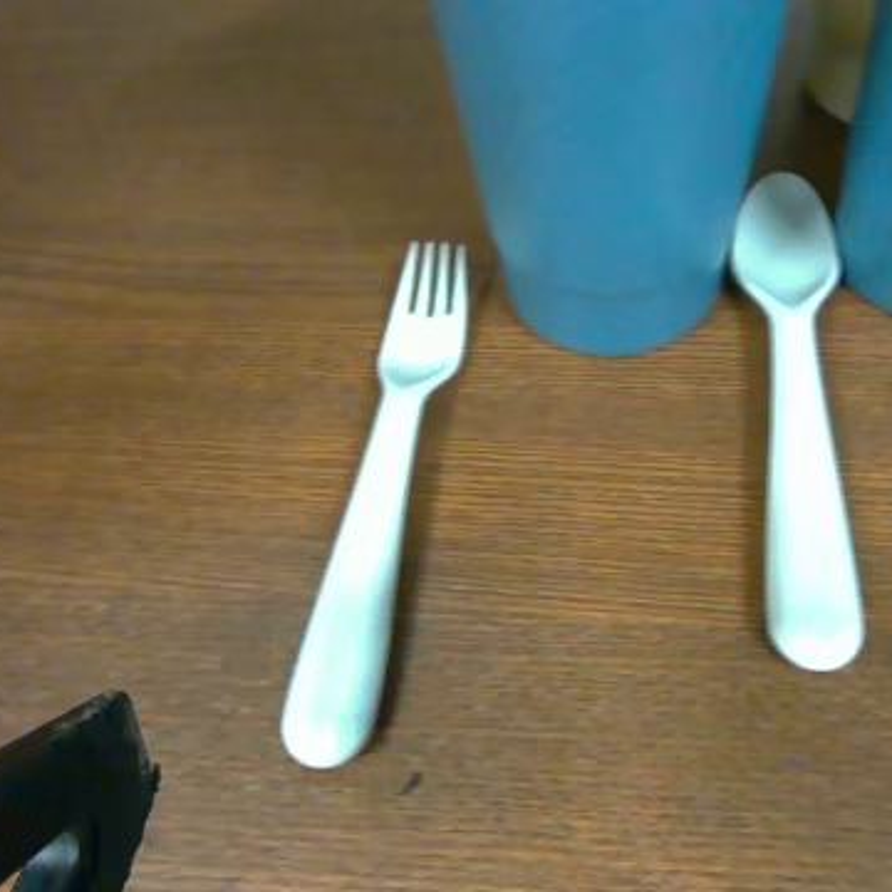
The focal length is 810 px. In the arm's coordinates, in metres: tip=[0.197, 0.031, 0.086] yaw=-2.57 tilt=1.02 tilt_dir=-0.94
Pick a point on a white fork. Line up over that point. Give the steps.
White fork: at (343, 665)
Where the gripper would land: (575, 837)
Gap right in the image ≈ -0.055 m
Gap up in the image ≈ 0.037 m
Image right, in the arm's axes = (cos(yaw), sin(yaw)) = (cos(-2.57), sin(-2.57)) = (-0.841, -0.541)
Image up, in the arm's axes = (-sin(yaw), cos(yaw)) = (0.541, -0.841)
Move = gap right × image right + gap up × image up = -0.055 × (-0.841, -0.541) + 0.037 × (0.541, -0.841) = (0.066, -0.001) m
Target = tip + move = (0.197, 0.031) + (0.066, -0.001) = (0.263, 0.030) m
Length of the move = √(0.066² + (-0.001)²) = 0.066 m
Lined up before the move (within 0.02 m)? 0.066 ≥ 0.02, so no
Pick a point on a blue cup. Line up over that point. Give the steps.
Blue cup: at (613, 87)
Where the gripper would land: (575, 837)
Gap right in the image ≈ 0.015 m
Gap up in the image ≈ 0.131 m
Image right, in the arm's axes = (cos(yaw), sin(yaw)) = (cos(-2.57), sin(-2.57)) = (-0.841, -0.541)
Image up, in the arm's axes = (-sin(yaw), cos(yaw)) = (0.541, -0.841)
Move = gap right × image right + gap up × image up = 0.015 × (-0.841, -0.541) + 0.131 × (0.541, -0.841) = (0.058, -0.118) m
Target = tip + move = (0.197, 0.031) + (0.058, -0.118) = (0.255, -0.087) m
Length of the move = √(0.058² + (-0.118)²) = 0.131 m
Lined up before the move (within 0.02 m)? 0.131 ≥ 0.02, so no
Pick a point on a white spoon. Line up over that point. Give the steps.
White spoon: at (781, 251)
Where the gripper would land: (575, 837)
Gap right in the image ≈ 0.068 m
Gap up in the image ≈ 0.165 m
Image right, in the arm's axes = (cos(yaw), sin(yaw)) = (cos(-2.57), sin(-2.57)) = (-0.841, -0.541)
Image up, in the arm's axes = (-sin(yaw), cos(yaw)) = (0.541, -0.841)
Move = gap right × image right + gap up × image up = 0.068 × (-0.841, -0.541) + 0.165 × (0.541, -0.841) = (0.032, -0.176) m
Target = tip + move = (0.197, 0.031) + (0.032, -0.176) = (0.229, -0.145) m
Length of the move = √(0.032² + (-0.176)²) = 0.179 m
Lined up before the move (within 0.02 m)? 0.179 ≥ 0.02, so no
